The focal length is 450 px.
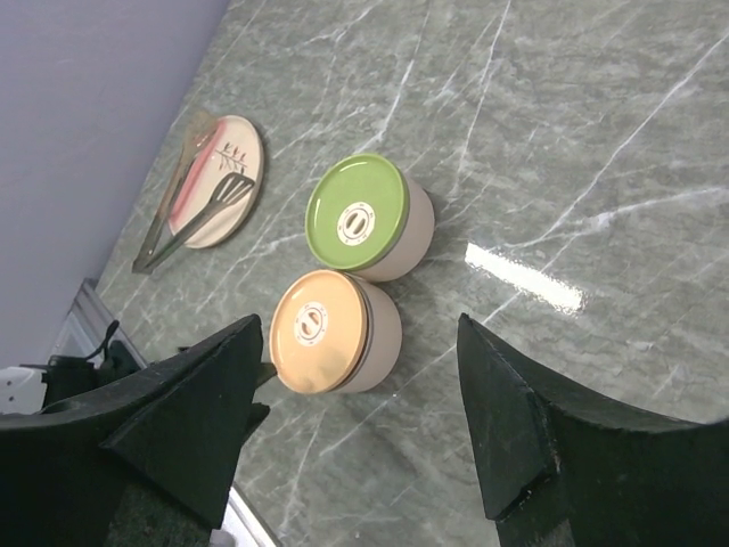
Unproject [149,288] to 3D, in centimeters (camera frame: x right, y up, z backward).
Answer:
(-36.2, -2.9, -72.4)

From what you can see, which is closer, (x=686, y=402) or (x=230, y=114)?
(x=686, y=402)

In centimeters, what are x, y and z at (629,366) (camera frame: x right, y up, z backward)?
(19.3, -7.1, -33.3)

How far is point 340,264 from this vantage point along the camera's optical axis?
0.42 meters

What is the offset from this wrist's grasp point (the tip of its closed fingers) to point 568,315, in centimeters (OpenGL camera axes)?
(16.6, -1.7, -21.5)

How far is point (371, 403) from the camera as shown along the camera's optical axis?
44.8 centimetres

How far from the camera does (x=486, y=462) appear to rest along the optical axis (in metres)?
0.11

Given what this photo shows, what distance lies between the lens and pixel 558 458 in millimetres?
68

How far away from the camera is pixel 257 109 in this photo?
2.186 ft

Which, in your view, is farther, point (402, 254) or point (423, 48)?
point (423, 48)

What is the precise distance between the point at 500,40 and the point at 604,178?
0.19m

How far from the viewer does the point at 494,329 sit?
1.300ft

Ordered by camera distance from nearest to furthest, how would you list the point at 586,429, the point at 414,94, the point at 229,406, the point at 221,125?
the point at 586,429, the point at 229,406, the point at 414,94, the point at 221,125

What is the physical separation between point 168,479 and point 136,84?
858 millimetres

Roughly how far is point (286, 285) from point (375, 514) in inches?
10.70

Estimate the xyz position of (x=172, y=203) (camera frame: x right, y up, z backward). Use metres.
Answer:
(-0.319, 0.108, -0.711)

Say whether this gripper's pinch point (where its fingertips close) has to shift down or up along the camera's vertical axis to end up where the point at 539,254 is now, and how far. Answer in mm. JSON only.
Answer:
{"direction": "up", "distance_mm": 33}

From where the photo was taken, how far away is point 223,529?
0.52 metres

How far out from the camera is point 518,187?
413 millimetres

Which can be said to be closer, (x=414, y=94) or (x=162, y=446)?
(x=162, y=446)

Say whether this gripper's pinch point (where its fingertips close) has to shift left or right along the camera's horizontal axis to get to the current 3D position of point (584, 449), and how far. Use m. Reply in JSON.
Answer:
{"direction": "right", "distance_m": 0.033}

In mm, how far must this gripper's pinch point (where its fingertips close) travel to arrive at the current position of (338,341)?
252

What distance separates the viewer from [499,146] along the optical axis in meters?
0.43

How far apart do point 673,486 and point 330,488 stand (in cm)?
45.9

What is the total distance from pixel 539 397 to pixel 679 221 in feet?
1.09

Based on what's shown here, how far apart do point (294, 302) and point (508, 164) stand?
0.806 feet

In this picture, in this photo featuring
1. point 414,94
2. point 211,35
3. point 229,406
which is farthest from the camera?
point 211,35
